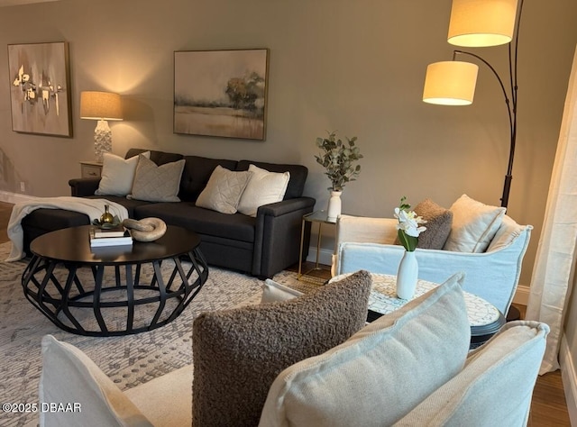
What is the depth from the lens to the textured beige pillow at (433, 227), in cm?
235.4
